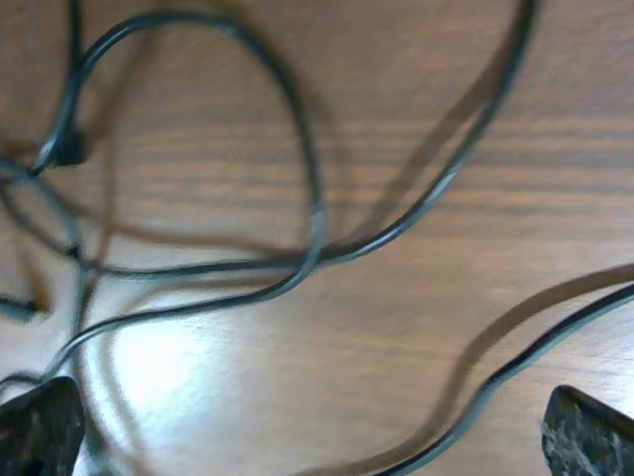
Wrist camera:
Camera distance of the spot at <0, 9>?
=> I'd say 25.6cm.
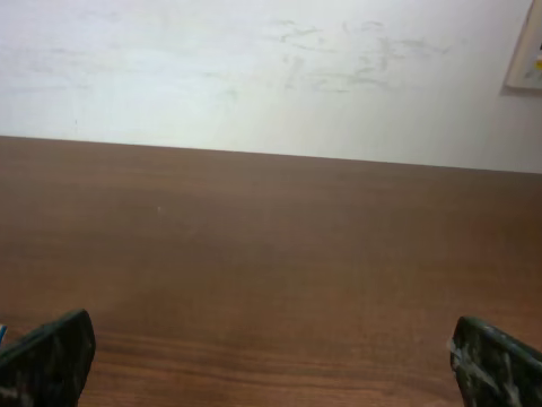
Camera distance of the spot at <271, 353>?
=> I'd say 29.0cm.
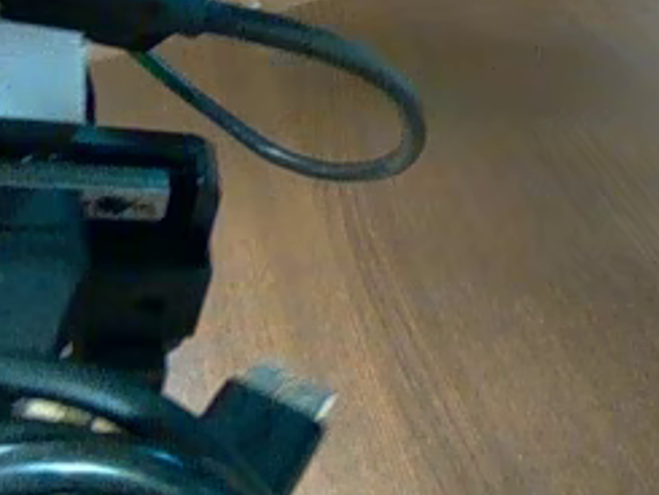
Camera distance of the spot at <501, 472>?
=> I'd say 44.4cm.
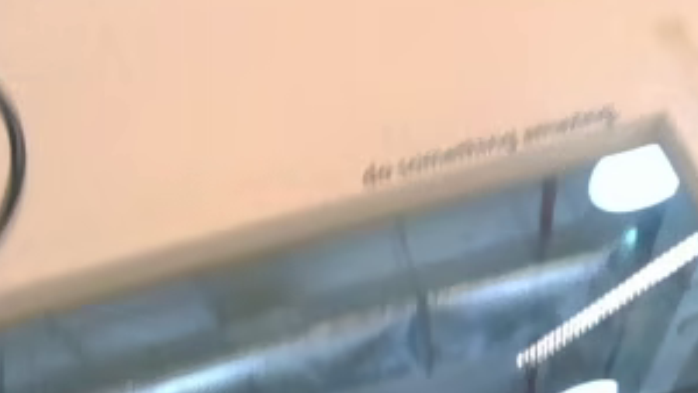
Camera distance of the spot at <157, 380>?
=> I'd say 180.3cm.
